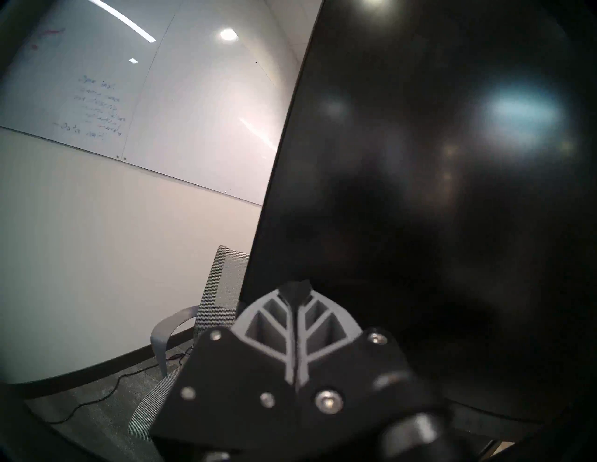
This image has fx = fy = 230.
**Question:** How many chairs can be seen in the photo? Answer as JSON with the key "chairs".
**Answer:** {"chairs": 1}

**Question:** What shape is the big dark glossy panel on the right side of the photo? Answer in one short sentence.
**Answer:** The panel is rectangular.

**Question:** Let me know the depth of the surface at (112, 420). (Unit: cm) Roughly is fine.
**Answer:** about 79 cm

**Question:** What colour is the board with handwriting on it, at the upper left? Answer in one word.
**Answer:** White

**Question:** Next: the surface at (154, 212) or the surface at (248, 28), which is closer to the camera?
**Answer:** the surface at (154, 212)

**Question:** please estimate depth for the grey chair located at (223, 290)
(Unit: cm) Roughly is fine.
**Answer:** about 89 cm

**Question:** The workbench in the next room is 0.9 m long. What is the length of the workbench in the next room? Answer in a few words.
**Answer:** 0.9 m

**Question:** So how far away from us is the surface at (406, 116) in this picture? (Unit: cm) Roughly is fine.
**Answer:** about 10 cm

